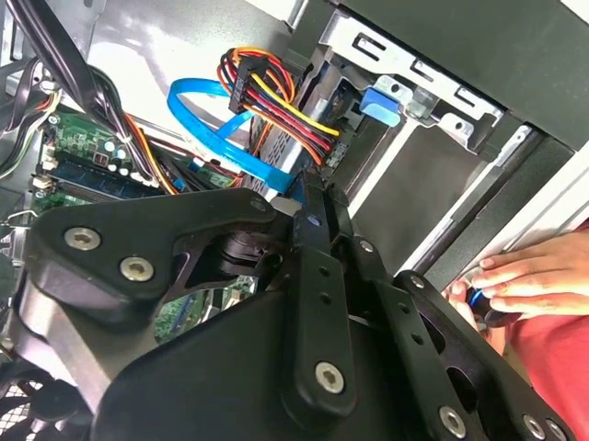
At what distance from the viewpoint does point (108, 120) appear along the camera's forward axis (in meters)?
0.229

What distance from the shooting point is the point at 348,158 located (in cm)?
17.1

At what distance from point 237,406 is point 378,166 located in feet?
0.448

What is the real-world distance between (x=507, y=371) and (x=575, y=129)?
0.115 metres

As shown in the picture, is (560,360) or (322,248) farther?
(560,360)

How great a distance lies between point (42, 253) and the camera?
0.211ft

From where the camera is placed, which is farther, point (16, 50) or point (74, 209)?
point (16, 50)

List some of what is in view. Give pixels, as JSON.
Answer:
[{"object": "coloured power wires", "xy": [277, 96]}]

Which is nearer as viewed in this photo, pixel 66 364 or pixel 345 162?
pixel 66 364

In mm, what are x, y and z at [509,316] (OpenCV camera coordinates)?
(250, 113, 418)

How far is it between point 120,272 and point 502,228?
172 millimetres

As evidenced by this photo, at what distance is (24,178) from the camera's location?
312 mm

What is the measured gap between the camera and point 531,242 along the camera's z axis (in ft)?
1.415

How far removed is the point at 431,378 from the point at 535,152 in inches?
5.04

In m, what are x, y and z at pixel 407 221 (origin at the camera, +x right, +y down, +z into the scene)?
(0.073, 0.002, 0.233)

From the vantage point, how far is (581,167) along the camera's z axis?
0.379 meters

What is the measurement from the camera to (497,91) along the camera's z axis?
13.8cm

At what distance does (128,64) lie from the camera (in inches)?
10.96
